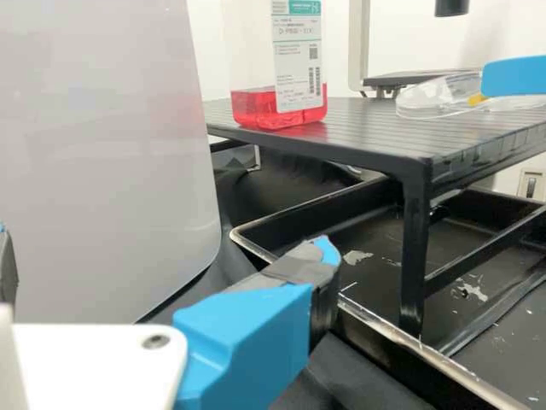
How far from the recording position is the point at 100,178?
0.939 feet

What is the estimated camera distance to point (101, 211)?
0.955 feet

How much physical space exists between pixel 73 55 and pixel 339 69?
811mm

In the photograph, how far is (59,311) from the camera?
277 millimetres

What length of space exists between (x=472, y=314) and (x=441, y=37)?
635 mm

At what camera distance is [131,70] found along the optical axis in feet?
0.967

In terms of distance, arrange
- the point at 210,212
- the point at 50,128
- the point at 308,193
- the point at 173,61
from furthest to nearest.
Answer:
the point at 308,193, the point at 210,212, the point at 173,61, the point at 50,128

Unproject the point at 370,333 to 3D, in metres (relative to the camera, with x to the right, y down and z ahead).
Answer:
(0.067, 0.086, 0.259)

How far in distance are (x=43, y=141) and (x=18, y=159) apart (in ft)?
0.061

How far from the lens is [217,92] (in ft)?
2.962

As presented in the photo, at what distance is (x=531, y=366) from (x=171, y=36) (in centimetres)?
36.9

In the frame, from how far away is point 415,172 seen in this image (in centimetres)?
20.7

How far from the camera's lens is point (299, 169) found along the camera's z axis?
2.436 ft

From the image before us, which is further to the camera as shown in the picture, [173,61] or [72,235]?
[173,61]

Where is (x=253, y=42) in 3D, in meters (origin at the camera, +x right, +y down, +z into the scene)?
(-0.015, -0.139, 0.325)

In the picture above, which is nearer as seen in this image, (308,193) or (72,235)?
(72,235)

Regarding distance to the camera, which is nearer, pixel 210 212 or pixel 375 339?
pixel 375 339

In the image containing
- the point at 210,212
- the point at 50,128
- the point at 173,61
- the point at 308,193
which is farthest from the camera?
the point at 308,193

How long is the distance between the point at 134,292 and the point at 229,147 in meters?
0.572

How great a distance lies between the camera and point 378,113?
37.7cm

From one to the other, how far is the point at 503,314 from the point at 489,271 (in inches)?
2.74

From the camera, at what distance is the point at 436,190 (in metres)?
0.210

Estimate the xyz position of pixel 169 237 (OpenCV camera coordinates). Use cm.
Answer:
(-9.4, 2.8, 35.1)
